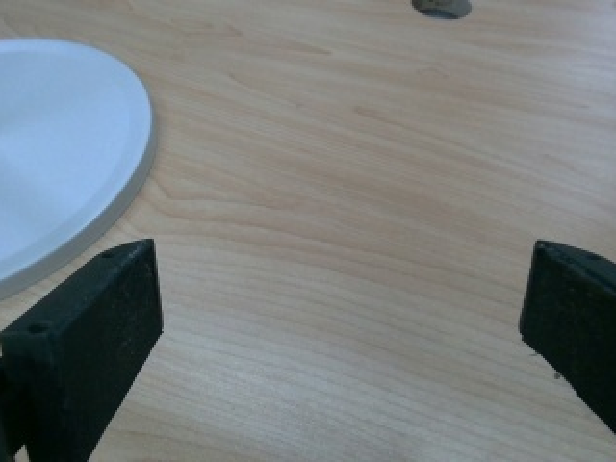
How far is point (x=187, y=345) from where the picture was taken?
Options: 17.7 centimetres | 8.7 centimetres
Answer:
17.7 centimetres
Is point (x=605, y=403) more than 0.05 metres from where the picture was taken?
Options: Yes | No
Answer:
Yes
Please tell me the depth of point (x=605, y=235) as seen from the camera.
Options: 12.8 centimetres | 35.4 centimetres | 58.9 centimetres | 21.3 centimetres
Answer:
21.3 centimetres
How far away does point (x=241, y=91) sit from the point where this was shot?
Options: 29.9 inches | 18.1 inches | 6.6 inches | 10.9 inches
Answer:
10.9 inches
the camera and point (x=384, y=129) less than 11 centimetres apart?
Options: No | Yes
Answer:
No
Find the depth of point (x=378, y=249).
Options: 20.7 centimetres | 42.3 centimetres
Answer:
20.7 centimetres
